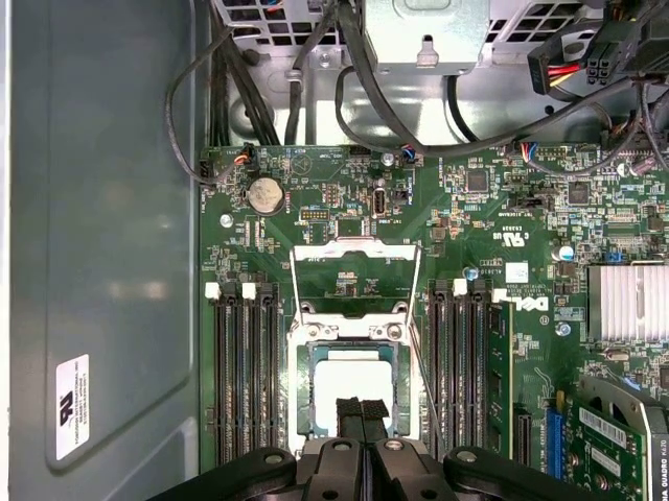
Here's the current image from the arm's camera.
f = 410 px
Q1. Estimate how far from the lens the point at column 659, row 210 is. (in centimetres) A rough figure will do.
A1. It's roughly 24 centimetres from the lens.

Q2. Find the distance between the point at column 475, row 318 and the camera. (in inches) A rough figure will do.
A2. Looks like 9 inches.

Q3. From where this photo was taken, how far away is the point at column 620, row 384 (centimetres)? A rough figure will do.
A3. Roughly 19 centimetres from the viewpoint.

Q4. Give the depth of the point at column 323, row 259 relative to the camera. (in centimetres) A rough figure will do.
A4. That's 24 centimetres.

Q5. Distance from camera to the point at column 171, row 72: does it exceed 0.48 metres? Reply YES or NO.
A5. NO

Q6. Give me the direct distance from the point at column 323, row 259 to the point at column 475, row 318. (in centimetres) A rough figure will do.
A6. About 9 centimetres.

